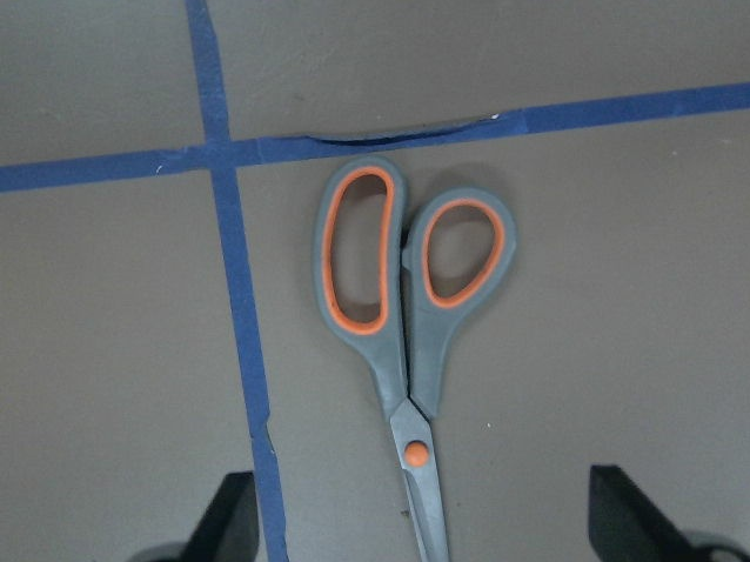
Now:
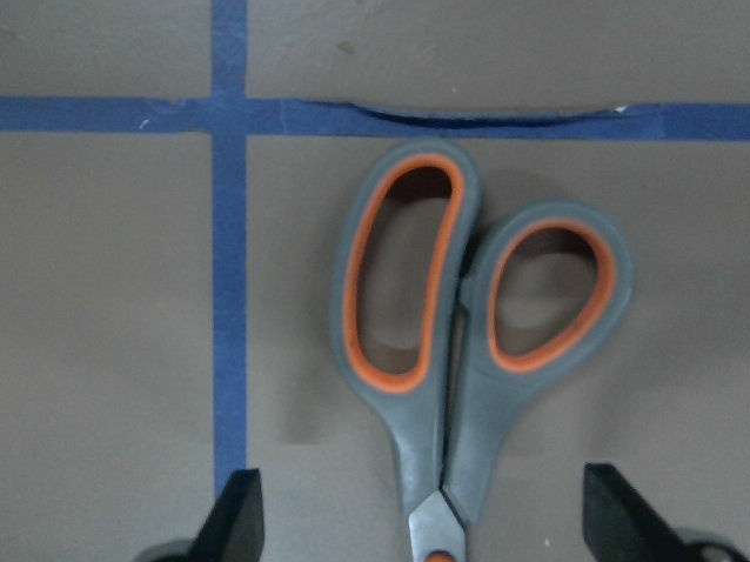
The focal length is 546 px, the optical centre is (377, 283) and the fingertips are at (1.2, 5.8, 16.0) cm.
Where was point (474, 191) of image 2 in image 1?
[401, 187]
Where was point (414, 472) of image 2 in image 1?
[388, 387]
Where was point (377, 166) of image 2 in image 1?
[333, 178]
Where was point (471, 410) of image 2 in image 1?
[421, 339]
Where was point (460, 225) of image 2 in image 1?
[395, 212]
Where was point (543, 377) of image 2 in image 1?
[467, 309]
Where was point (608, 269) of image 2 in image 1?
[499, 229]
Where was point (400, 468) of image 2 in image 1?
[378, 386]
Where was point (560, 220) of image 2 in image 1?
[462, 200]
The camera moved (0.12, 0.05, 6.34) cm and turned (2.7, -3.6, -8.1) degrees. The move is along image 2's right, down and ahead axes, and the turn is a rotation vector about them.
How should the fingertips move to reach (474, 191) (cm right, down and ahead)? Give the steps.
Match in image 1: (401, 187)
Lens distortion: small
With the camera's turn undone = (401, 187) rotated by (-2.7, 3.6, 8.1) degrees = (447, 220)
Shift in y = 220 − 191 = 29 px
Pixels from centre = 220 − 283 = -63 px
Depth = (focal length × move down − pixels from centre × move ahead) / shift = (546 × 0.05 − (-63) × 6.34) / 29 = (27.3 − (-399.42)) / 29 = 426.72 / 29 = 14.7 cm
Right of the camera = (x − centre x) × depth / focal length = (474 − 377) × 14.7 / 546 = 2.6 cm
Down from the camera = (y − centre y) × depth / focal length = (191 − 283) × 14.7 / 546 = -2.5 cm
From the fingertips = (right, down, depth) − fingertips = (2.6, -2.5, 14.7) − (1.2, 5.8, 16.0) = (1.4, -8.3, -1.3) cm
Would the fingertips close on that exact spot? no
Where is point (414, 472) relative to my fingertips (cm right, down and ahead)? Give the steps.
Match in image 1: (388, 387)
Lens distortion: small
With the camera's turn undone = (388, 387) rotated by (-2.7, 3.6, 8.1) degrees = (406, 417)
Shift in y = 417 − 472 = -55 px
Pixels from centre = 417 − 283 = 134 px
Depth = (focal length × move down − pixels from centre × move ahead) / shift = (546 × 0.05 − 134 × 6.34) / (-55) = (27.3 − 849.56) / (-55) = -822.26 / (-55) = 15.0 cm
Right of the camera = (x − centre x) × depth / focal length = (414 − 377) × 15.0 / 546 = 1.0 cm
Down from the camera = (y − centre y) × depth / focal length = (472 − 283) × 15.0 / 546 = 5.2 cm
From the fingertips = (right, down, depth) − fingertips = (1.0, 5.2, 15.0) − (1.2, 5.8, 16.0) = (-0.2, -0.6, -1.0) cm
Would the fingertips close on that exact spot? yes
